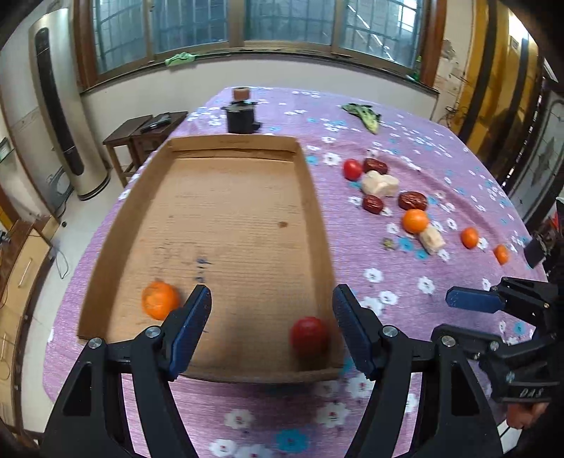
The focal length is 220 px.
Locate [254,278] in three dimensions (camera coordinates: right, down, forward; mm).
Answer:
(-15, 43, 194)

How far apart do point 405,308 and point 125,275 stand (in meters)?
0.285

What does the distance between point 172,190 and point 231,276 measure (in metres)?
0.152

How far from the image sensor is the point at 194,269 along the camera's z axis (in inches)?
7.64

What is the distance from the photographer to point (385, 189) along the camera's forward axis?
0.262 meters

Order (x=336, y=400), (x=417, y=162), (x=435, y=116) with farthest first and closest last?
(x=435, y=116), (x=417, y=162), (x=336, y=400)

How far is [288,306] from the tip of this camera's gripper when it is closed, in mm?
60

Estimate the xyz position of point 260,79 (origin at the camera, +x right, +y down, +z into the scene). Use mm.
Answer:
(-65, -940, 1108)

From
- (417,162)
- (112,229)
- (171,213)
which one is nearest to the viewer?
(112,229)

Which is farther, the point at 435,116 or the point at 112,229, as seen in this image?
the point at 435,116

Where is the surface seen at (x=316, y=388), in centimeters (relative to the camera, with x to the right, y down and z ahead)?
(3.5, 12.3, 13.6)

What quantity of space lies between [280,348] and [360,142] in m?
0.407

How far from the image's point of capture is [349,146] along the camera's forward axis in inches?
13.65

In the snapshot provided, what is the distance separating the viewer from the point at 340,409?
0.398 feet

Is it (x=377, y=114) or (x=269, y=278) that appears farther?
(x=377, y=114)

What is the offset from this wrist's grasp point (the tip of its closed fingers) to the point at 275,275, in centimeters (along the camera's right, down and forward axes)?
(0.4, 0.6, 6.8)

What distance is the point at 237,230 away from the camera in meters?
0.228

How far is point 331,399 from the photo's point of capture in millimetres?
128

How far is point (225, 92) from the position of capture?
1.948 feet

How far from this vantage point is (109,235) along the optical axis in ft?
0.558

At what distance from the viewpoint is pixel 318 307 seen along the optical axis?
0.591ft

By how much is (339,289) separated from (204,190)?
217 mm

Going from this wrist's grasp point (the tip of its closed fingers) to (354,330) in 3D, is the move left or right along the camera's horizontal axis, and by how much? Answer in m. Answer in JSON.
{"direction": "right", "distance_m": 0.036}

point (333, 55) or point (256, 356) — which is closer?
point (256, 356)

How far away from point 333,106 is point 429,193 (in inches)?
15.57

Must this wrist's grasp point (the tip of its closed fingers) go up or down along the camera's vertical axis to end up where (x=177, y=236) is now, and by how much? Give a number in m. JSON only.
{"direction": "up", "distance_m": 0.029}

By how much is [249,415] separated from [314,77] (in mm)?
1466
